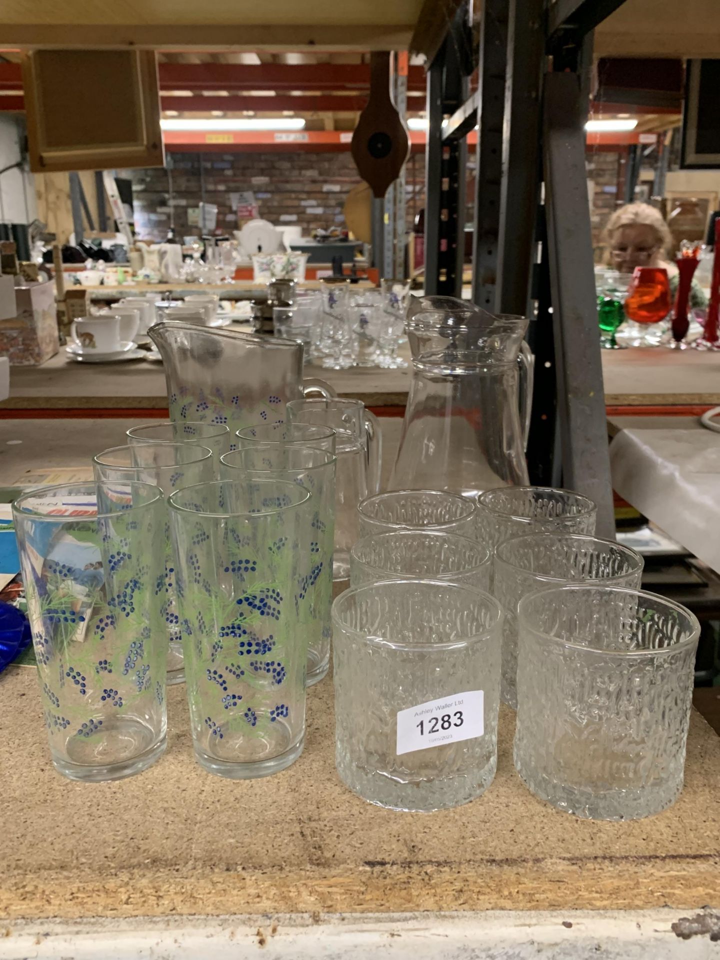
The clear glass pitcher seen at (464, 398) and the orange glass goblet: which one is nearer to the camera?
The clear glass pitcher.
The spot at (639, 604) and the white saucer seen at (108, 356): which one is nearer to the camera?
The spot at (639, 604).
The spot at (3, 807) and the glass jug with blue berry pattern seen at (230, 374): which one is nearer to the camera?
The spot at (3, 807).
